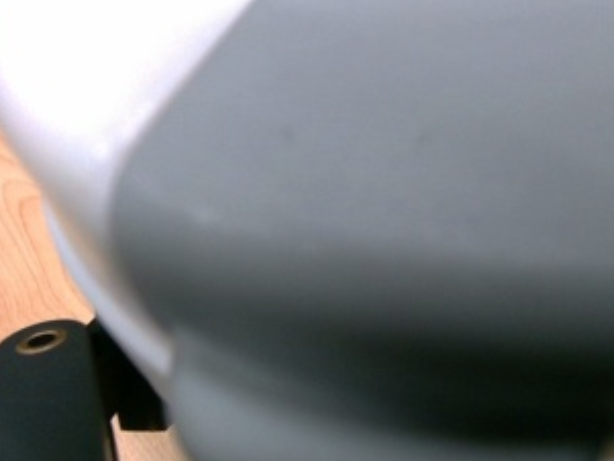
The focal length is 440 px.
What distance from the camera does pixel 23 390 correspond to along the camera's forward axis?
6.3 centimetres

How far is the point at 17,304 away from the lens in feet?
0.534

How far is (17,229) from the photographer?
18.4cm

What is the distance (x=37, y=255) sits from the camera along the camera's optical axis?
0.175 m

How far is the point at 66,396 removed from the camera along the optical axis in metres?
0.062

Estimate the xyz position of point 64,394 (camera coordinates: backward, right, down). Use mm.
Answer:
(-62, -32, 22)

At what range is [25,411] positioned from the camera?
0.060 m

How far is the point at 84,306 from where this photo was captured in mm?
161

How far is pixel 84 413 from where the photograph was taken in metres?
0.059

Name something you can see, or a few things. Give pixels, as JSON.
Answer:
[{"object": "vessel", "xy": [413, 217]}]
